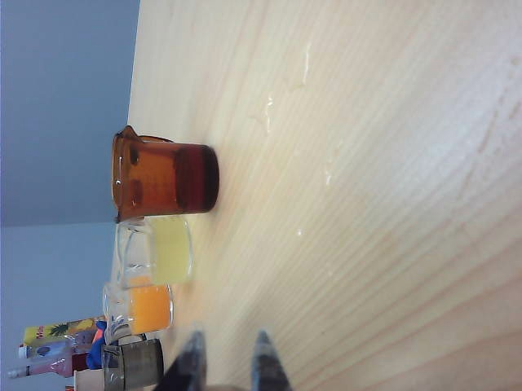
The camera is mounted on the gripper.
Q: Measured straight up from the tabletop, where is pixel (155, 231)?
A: 0.027 m
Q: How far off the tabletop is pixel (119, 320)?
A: 0.047 m
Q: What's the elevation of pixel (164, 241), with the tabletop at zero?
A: 0.021 m
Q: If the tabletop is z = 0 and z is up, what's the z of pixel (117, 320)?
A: 0.049 m
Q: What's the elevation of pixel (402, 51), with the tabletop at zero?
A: 0.000 m
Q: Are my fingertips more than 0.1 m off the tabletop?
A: nope
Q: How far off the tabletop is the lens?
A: 0.087 m
